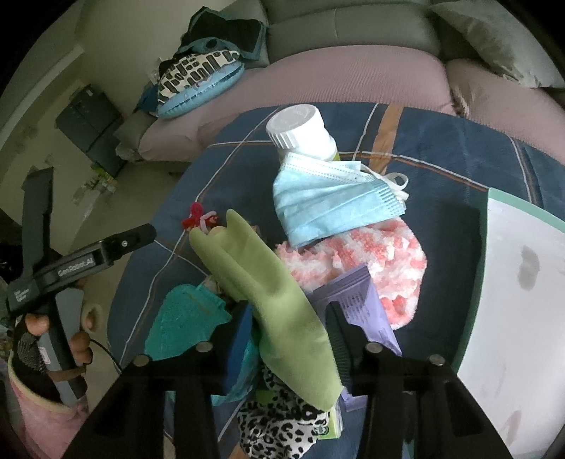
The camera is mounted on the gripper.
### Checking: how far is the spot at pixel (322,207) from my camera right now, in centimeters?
roughly 15.0 cm

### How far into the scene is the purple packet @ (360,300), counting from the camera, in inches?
roughly 4.8 in

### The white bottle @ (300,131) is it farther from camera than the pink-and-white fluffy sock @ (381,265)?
yes

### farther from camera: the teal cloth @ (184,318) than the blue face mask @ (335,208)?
no

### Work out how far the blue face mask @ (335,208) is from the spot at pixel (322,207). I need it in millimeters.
roughly 10 mm

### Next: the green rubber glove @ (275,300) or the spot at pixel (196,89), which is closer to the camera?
the green rubber glove @ (275,300)

